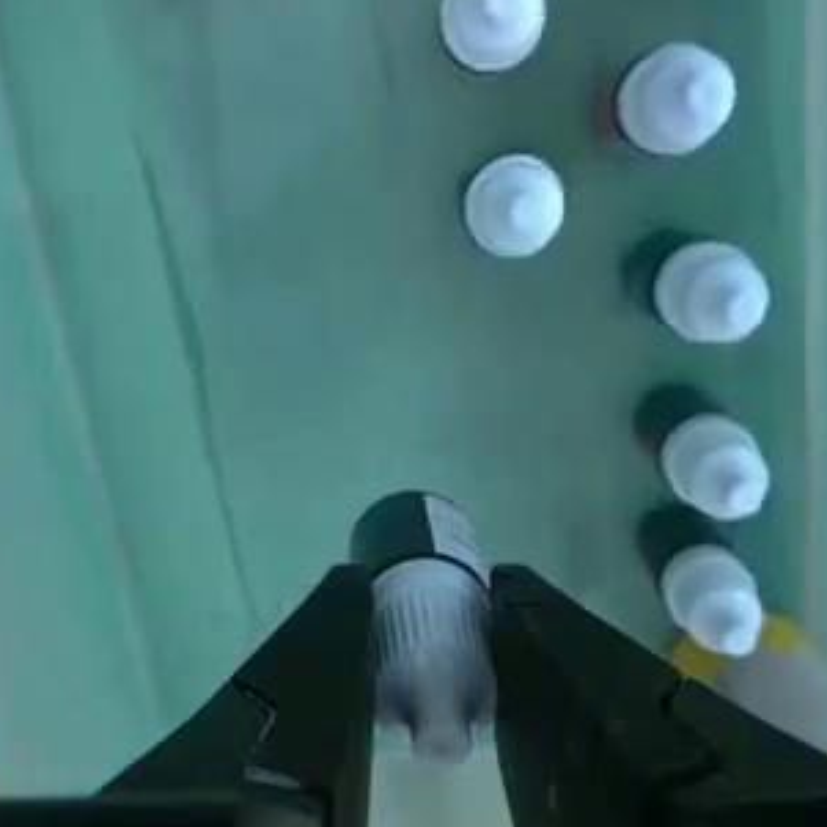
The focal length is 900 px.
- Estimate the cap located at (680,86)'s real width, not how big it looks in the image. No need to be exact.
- 2 centimeters
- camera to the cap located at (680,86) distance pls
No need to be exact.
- 14 centimeters
